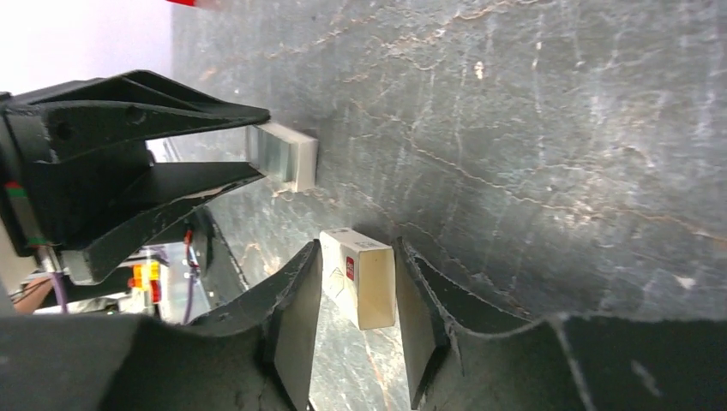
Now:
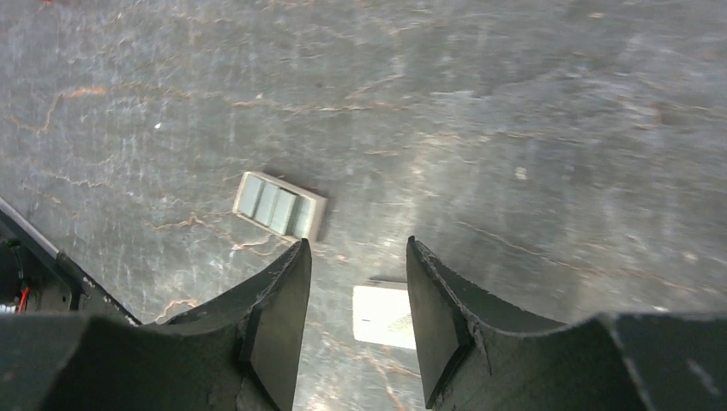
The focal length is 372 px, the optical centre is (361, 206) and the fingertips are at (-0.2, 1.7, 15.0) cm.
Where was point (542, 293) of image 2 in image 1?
[505, 244]
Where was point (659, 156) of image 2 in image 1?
out of view
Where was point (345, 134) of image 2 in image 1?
[331, 64]
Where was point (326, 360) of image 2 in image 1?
[326, 310]
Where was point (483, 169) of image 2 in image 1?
[440, 74]
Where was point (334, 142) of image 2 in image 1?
[324, 76]
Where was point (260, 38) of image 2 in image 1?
out of view
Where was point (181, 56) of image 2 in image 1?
[243, 23]
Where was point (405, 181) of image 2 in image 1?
[373, 107]
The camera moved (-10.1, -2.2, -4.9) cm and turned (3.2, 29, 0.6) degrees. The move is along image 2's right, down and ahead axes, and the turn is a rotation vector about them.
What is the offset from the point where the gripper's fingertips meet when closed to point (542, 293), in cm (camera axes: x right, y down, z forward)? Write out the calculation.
Same point in image 1: (505, 244)
Lens distortion: small
With the camera's turn undone = (505, 244) rotated by (-3.2, -29, -0.6) degrees = (311, 262)
Parallax in x = 311 - 542 = -231 px
Pixels from centre = 311 - 361 = -50 px
Depth = (focal length * move right - pixels from centre * move ahead) / parallax = (372 * (-10.1) - (-50) * (-4.9)) / (-231) = (-3757.2 - 245) / (-231) = -4002.2 / (-231) = 17.3 cm
Right of the camera = (x - centre x) * depth / focal length = (542 - 361) * 17.3 / 372 = 8.4 cm
Down from the camera = (y - centre y) * depth / focal length = (293 - 206) * 17.3 / 372 = 4.0 cm
From the fingertips = (right, down, depth) - fingertips = (8.4, 4.0, 17.3) - (-0.2, 1.7, 15.0) = (8.6, 2.3, 2.3) cm
Would closing now pinch that exact spot? no
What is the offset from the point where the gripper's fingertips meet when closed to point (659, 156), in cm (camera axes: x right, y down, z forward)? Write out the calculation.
Same point in image 1: out of view, so can't triangulate
Estimated depth: about 15.1 cm
Right of the camera: about 12.3 cm
Down from the camera: about -2.1 cm
From the fingertips = (right, down, depth) - fingertips = (12.3, -2.1, 15.1) - (-0.2, 1.7, 15.0) = (12.5, -3.8, 0.1) cm
Would closing now pinch that exact spot? no
